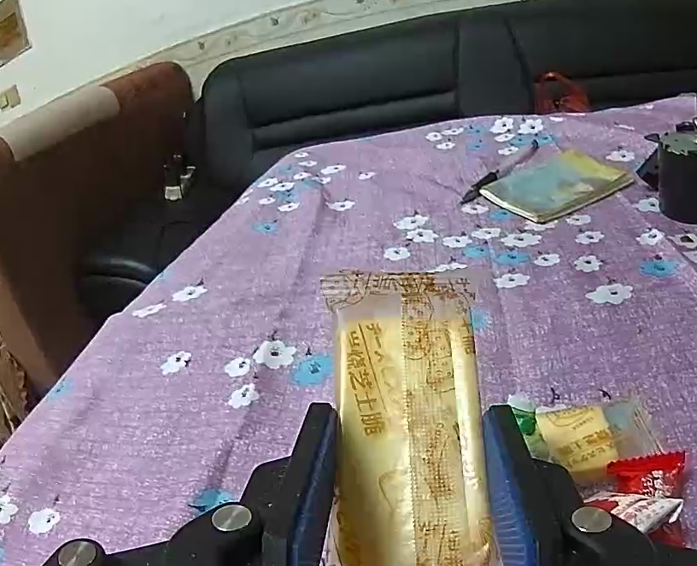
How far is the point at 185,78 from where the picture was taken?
1720 mm

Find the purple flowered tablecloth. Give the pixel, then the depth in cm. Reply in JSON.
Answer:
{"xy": [211, 376], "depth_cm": 30.1}

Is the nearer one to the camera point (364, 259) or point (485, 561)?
point (485, 561)

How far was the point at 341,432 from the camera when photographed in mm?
117

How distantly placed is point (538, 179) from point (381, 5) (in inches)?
52.58

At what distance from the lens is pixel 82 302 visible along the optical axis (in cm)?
126.4

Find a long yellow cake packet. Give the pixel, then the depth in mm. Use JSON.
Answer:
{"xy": [407, 393], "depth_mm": 121}

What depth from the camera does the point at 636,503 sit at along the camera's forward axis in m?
0.142

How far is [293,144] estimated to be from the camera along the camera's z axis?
1.490m

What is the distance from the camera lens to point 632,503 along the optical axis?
0.467 feet

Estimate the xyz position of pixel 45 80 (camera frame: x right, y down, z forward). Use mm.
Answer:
(-1358, -873, 1912)

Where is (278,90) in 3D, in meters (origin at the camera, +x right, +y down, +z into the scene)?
(-0.215, -0.564, 1.472)

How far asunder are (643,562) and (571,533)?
0.044 ft

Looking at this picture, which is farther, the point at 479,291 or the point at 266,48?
the point at 266,48

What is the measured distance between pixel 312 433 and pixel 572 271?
0.804ft

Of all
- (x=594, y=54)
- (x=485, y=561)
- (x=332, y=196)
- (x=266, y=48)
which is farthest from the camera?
(x=266, y=48)

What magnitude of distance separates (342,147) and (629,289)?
0.450 metres

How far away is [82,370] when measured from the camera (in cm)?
33.6

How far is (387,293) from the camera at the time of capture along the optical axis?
139 millimetres
